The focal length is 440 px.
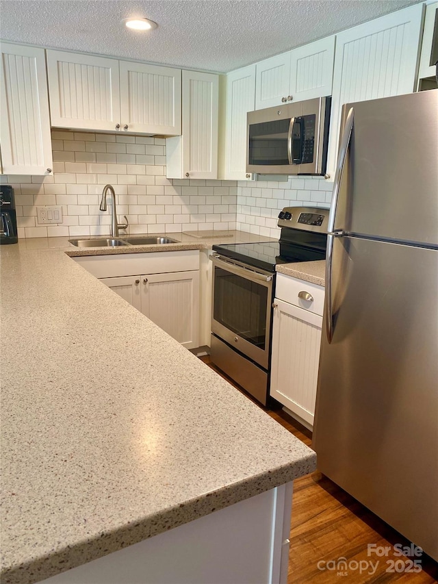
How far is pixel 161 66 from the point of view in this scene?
118 inches

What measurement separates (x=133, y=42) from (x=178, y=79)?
59 centimetres

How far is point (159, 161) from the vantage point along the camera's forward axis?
3.43 metres

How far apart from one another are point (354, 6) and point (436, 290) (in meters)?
1.40

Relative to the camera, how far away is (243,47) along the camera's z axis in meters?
2.61

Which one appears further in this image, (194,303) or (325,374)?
(194,303)

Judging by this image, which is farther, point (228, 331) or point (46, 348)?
point (228, 331)

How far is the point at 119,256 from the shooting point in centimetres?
287

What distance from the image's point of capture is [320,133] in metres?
2.39

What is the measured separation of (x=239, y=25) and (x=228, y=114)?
1.05 meters

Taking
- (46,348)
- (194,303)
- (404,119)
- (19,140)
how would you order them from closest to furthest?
(46,348) < (404,119) < (19,140) < (194,303)

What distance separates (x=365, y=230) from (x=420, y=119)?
1.33 feet

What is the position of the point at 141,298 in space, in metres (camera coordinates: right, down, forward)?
(-0.53, 0.04, 3.01)

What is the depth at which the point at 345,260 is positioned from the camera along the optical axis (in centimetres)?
171

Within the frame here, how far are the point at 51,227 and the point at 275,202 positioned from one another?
165 centimetres

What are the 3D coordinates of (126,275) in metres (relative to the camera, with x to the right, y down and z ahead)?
(-0.62, -0.11, 2.92)

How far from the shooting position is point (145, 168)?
11.1 feet

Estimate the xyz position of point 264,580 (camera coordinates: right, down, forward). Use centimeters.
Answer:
(9, 54, 82)

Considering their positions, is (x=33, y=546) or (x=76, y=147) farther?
(x=76, y=147)

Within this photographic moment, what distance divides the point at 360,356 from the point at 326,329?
0.62 ft

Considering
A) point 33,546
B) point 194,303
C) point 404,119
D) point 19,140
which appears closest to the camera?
point 33,546

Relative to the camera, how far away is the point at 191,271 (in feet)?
10.3

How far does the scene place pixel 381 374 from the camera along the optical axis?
1.65 meters
